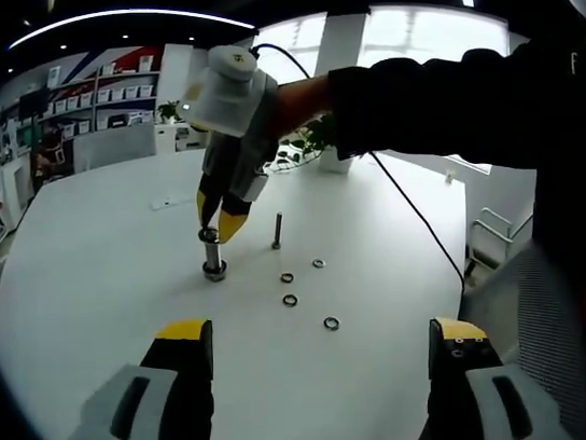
Which one is closer up, the spot at pixel [421, 181] or the spot at pixel [282, 33]?
A) the spot at pixel [421, 181] B) the spot at pixel [282, 33]

A

How far into the scene is the spot at pixel [474, 347], counting from the camera?
A) 2 cm B) 11 cm C) 6 cm D) 4 cm

C

Which sits in front relative to the camera, the spot at pixel [424, 288] or the spot at pixel [201, 123]?
A) the spot at pixel [201, 123] B) the spot at pixel [424, 288]

A

As seen in the photo, which lies farther from the camera: the spot at pixel [309, 251] or the spot at pixel [235, 72]?
A) the spot at pixel [309, 251] B) the spot at pixel [235, 72]

A

